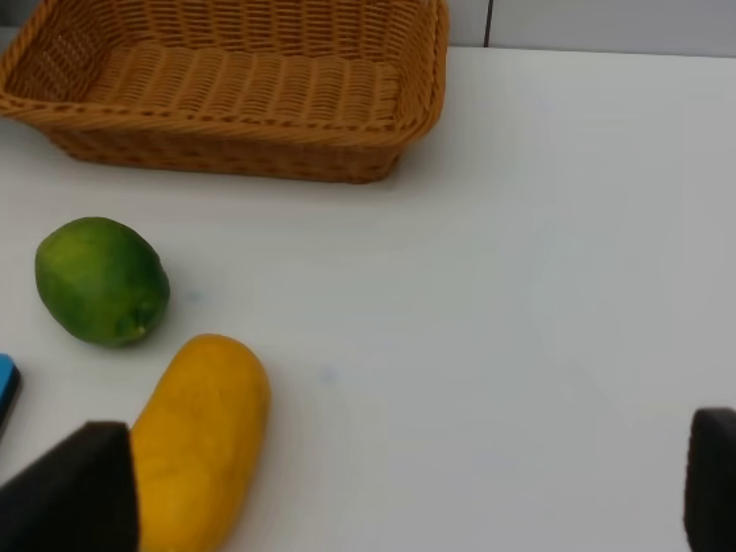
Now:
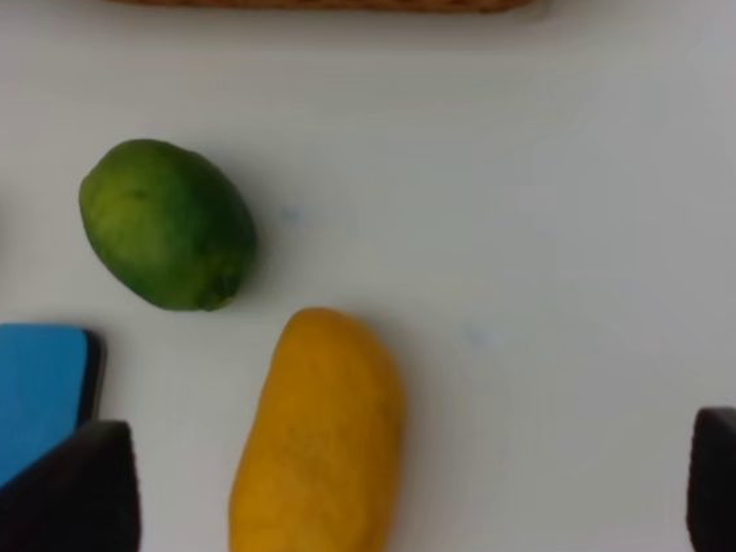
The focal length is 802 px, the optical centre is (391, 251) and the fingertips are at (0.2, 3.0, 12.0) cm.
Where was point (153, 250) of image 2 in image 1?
[94, 277]
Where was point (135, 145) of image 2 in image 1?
[89, 218]
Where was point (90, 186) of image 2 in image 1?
[50, 239]
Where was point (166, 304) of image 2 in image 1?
[90, 333]
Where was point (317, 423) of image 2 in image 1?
[204, 387]
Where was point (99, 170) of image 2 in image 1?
[59, 230]
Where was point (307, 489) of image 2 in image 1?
[190, 427]
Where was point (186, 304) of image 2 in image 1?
[107, 327]
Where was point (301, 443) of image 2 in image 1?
[189, 398]
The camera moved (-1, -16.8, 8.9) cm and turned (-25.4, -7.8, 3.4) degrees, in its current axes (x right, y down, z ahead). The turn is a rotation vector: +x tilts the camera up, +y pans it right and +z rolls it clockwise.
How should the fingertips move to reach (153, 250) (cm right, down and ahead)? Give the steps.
In image 1: (94, 277)
Lens distortion: small
Without the rotation = (94, 277) rotated by (25.4, 7.8, -3.4) degrees = (186, -76)
Parallax in y = -76 - 250 = -326 px
Pixels from centre = -76 - 251 = -327 px
Depth = (focal length * move down - pixels from centre * move ahead) / parallax = (802 * (-16.8) - (-327) * 8.9) / (-326) = (-13473.6 - (-2910.3)) / (-326) = -10563.3 / (-326) = 32.4 cm
Right of the camera = (x - centre x) * depth / focal length = (153 - 391) * 32.4 / 802 = -9.6 cm
Down from the camera = (y - centre y) * depth / focal length = (250 - 251) * 32.4 / 802 = 0.0 cm
Offset = (right, down, depth) - fingertips = (-9.6, 0.0, 32.4) - (0.2, 3.0, 12.0) = (-9.8, -3.0, 20.4) cm
Would the fingertips close on that exact spot? no
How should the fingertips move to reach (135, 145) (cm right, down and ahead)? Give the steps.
In image 1: (89, 218)
Lens distortion: small
Without the rotation = (89, 218) rotated by (25.4, 7.8, -3.4) degrees = (169, -143)
Parallax in y = -143 - 145 = -288 px
Pixels from centre = -143 - 251 = -394 px
Depth = (focal length * move down - pixels from centre * move ahead) / parallax = (802 * (-16.8) - (-394) * 8.9) / (-288) = (-13473.6 - (-3506.6)) / (-288) = -9967 / (-288) = 34.6 cm
Right of the camera = (x - centre x) * depth / focal length = (135 - 391) * 34.6 / 802 = -11.0 cm
Down from the camera = (y - centre y) * depth / focal length = (145 - 251) * 34.6 / 802 = -4.6 cm
Offset = (right, down, depth) - fingertips = (-11.0, -4.6, 34.6) - (0.2, 3.0, 12.0) = (-11.2, -7.6, 22.6) cm
Would the fingertips close on that exact spot? no
